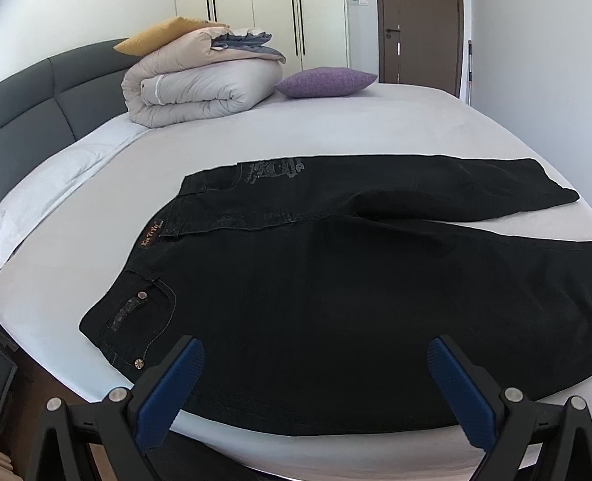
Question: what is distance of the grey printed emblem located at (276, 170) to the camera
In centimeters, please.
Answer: 46.6 centimeters

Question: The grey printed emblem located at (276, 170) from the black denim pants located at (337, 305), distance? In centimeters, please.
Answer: 30.1 centimeters

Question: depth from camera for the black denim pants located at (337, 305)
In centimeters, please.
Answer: 23.5 centimeters

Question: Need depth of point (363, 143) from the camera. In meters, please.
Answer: 0.588 meters

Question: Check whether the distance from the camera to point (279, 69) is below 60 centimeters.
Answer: no

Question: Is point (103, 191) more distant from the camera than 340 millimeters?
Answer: yes

